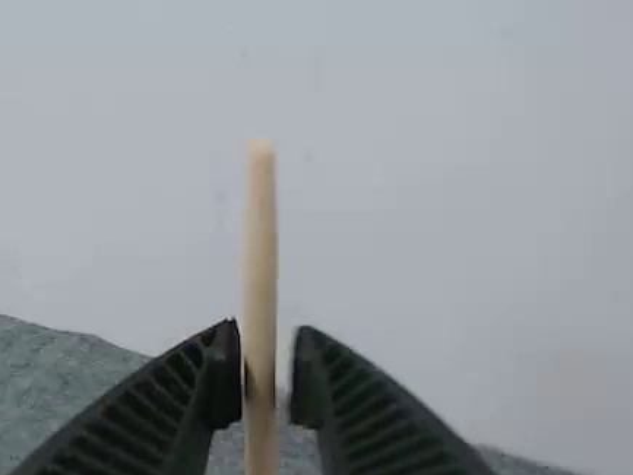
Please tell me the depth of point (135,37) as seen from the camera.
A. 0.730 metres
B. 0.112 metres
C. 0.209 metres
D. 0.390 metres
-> D.
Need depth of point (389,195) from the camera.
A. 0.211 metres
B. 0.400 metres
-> B.
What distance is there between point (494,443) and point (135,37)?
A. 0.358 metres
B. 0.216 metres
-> A.
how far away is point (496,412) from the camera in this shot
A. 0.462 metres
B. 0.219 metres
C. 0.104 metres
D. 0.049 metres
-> A.
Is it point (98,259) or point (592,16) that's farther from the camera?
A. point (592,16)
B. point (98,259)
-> B.
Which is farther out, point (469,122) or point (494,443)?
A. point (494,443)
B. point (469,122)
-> A.
